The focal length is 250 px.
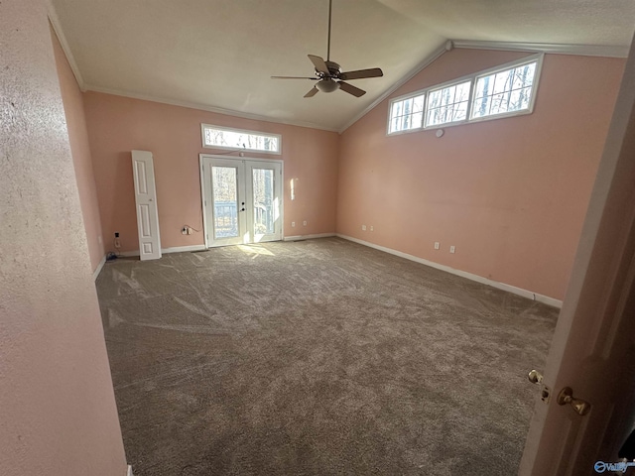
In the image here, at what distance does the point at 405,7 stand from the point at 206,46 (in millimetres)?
2689

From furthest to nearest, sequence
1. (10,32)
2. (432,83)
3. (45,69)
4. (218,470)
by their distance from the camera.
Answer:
1. (432,83)
2. (218,470)
3. (45,69)
4. (10,32)

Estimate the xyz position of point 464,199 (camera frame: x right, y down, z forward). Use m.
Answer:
(2.41, -0.62, 4.07)

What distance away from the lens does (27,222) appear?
56 cm

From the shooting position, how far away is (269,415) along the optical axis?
1.57 m

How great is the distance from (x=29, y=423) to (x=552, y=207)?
14.8 feet

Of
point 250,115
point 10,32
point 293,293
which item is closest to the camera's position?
point 10,32

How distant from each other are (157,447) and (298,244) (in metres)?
4.85

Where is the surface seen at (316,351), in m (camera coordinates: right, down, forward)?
(-0.01, 0.99, 2.18)

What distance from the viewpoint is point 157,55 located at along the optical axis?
3.61 metres

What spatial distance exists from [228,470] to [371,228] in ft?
17.1

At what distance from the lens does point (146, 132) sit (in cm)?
458

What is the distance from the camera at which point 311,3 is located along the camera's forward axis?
3.01 metres

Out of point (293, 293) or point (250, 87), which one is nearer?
point (293, 293)

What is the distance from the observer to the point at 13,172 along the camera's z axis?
20.5 inches

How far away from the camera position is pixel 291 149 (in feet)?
20.2

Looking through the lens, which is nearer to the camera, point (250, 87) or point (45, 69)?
point (45, 69)

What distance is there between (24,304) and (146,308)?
2.75m

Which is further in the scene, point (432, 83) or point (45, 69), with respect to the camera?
point (432, 83)

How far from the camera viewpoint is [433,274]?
4238 mm

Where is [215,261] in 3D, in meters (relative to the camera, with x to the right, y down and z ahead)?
(-1.89, 0.43, 4.64)

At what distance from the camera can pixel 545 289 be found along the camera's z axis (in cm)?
325

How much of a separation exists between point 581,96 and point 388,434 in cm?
405
